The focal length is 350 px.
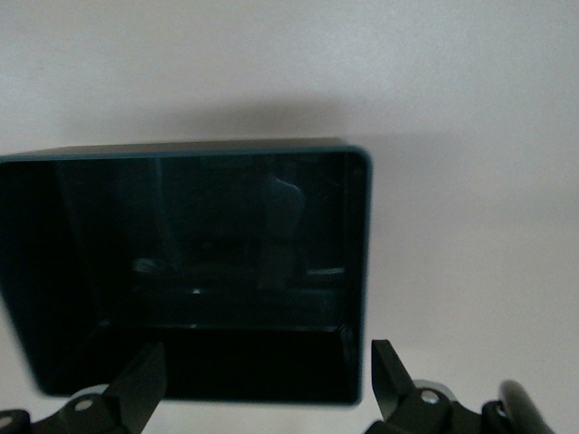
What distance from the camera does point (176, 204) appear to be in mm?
376

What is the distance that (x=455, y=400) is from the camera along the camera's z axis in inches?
17.41

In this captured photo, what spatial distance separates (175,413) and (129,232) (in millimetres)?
280

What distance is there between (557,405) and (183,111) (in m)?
0.558

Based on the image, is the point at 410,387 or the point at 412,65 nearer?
the point at 410,387

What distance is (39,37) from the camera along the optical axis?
326mm

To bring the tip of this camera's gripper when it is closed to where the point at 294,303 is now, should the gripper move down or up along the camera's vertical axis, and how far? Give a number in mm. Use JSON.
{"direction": "down", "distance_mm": 40}

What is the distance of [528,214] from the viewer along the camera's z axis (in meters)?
0.349

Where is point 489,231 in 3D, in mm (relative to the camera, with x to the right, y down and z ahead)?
(204, 13, 359)

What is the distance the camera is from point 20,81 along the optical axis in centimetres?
34.2

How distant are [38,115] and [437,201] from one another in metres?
0.414

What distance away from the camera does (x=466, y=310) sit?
1.293ft

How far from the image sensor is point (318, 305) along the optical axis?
40.8 centimetres

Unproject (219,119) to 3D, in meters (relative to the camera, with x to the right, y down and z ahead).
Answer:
(-0.070, -0.096, 0.340)

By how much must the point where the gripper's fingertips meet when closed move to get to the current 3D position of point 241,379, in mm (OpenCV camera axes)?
(-41, 106, 195)

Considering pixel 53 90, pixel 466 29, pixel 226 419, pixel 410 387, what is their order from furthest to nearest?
pixel 226 419
pixel 53 90
pixel 466 29
pixel 410 387

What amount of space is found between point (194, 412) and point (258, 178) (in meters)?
0.357

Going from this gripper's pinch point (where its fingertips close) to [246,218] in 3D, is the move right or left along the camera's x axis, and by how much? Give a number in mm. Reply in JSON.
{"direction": "left", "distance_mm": 38}

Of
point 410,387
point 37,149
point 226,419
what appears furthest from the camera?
point 226,419

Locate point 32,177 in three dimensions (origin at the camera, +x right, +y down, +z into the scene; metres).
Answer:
(-0.254, -0.040, 0.339)

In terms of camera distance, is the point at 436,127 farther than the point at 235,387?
No

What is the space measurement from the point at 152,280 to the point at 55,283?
0.098 metres

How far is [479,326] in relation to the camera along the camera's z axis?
401 millimetres

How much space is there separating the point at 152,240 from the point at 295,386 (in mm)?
221

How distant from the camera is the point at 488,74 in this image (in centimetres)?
30.7

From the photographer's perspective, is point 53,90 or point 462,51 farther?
point 53,90

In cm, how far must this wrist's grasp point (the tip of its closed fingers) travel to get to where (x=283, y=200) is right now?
21.5
